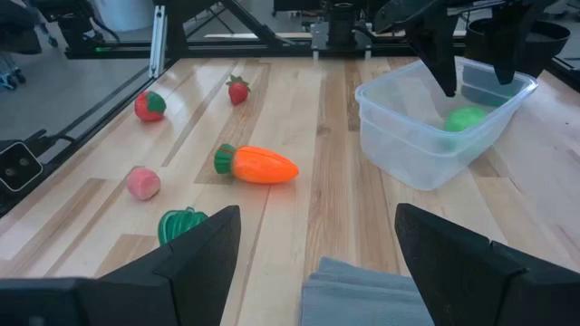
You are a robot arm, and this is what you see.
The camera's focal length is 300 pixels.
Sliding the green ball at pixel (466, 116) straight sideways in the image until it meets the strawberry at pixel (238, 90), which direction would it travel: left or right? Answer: left
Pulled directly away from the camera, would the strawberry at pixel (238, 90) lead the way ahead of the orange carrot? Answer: yes
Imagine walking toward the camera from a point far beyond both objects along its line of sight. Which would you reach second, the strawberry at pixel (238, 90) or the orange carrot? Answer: the orange carrot
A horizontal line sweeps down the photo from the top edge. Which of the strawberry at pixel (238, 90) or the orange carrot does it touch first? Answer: the strawberry
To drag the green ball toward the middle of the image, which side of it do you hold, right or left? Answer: left
